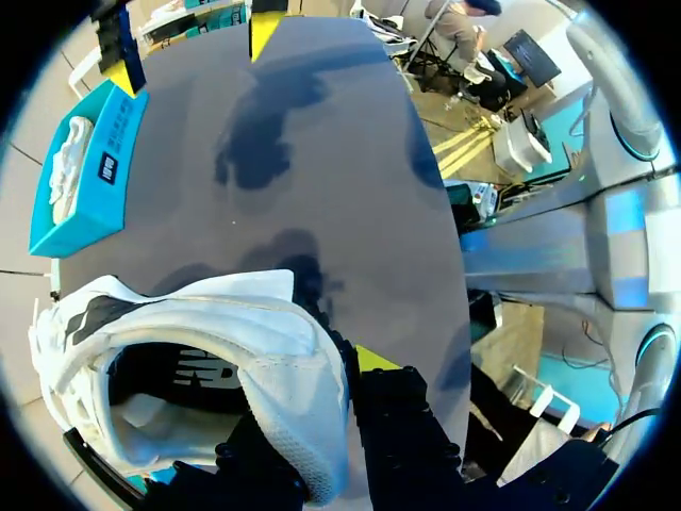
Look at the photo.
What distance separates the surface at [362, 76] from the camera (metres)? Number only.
0.393
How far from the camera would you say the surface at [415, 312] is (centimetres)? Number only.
37.2
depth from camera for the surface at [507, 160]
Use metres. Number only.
1.323
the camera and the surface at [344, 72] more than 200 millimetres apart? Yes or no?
yes
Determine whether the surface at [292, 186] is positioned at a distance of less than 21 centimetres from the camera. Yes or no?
no
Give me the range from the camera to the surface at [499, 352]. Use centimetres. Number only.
130.9
